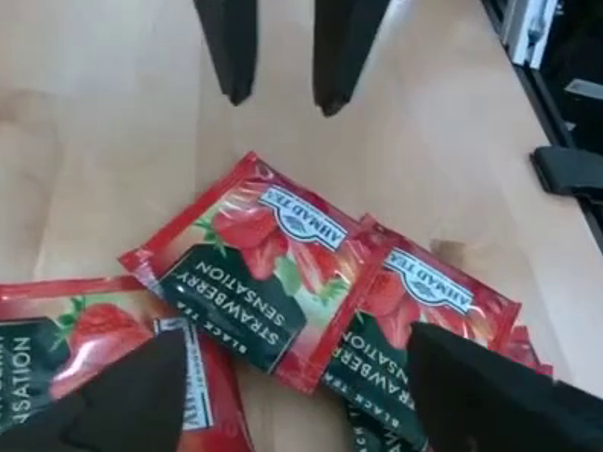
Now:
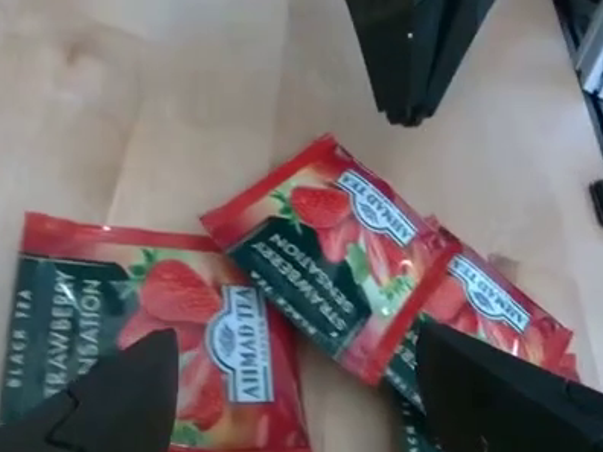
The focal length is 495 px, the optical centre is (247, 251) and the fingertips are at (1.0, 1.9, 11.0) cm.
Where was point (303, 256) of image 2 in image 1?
[229, 278]
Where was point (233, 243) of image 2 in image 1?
[159, 276]
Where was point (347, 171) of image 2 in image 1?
[271, 187]
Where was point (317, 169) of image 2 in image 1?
[240, 191]
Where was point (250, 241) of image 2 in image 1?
[176, 272]
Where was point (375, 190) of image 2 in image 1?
[300, 201]
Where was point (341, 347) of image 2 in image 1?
[275, 360]
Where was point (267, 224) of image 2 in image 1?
[191, 253]
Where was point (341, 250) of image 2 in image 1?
[269, 265]
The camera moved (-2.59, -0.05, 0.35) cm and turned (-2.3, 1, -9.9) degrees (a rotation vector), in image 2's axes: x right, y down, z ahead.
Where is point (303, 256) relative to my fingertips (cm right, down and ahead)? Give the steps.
In image 1: (229, 278)
Lens distortion: small
With the camera's turn undone = (229, 278) rotated by (2.3, -1, 9.9) degrees = (218, 254)
Shift in x = 218 - 303 = -85 px
Pixels from centre = 218 - 247 = -29 px
Depth = (focal length × move right - pixels from centre × move ahead) / shift = (495 × (-2.59) - (-29) × 0.35) / (-85) = (-1282.05 - (-10.15)) / (-85) = -1271.9 / (-85) = 15.0 cm
Right of the camera = (x - centre x) × depth / focal length = (303 - 247) × 15.0 / 495 = 1.7 cm
Down from the camera = (y - centre y) × depth / focal length = (256 - 251) × 15.0 / 495 = 0.2 cm
From the fingertips = (right, down, depth) - fingertips = (1.7, 0.2, 15.0) - (1.0, 1.9, 11.0) = (0.7, -1.7, 4.0) cm
Between the fingers? no
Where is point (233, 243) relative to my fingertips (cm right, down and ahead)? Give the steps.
In image 1: (159, 276)
Lens distortion: small
With the camera's turn undone = (159, 276) rotated by (2.3, -1, 9.9) degrees = (149, 240)
Shift in x = 149 - 233 = -84 px
Pixels from centre = 149 - 247 = -98 px
Depth = (focal length × move right - pixels from centre × move ahead) / shift = (495 × (-2.59) - (-98) × 0.35) / (-84) = (-1282.05 - (-34.3)) / (-84) = -1247.75 / (-84) = 14.9 cm
Right of the camera = (x - centre x) × depth / focal length = (233 - 247) × 14.9 / 495 = -0.4 cm
Down from the camera = (y - centre y) × depth / focal length = (243 - 251) × 14.9 / 495 = -0.2 cm
From the fingertips = (right, down, depth) - fingertips = (-0.4, -0.2, 14.9) - (1.0, 1.9, 11.0) = (-1.4, -2.1, 3.9) cm
Between the fingers? no
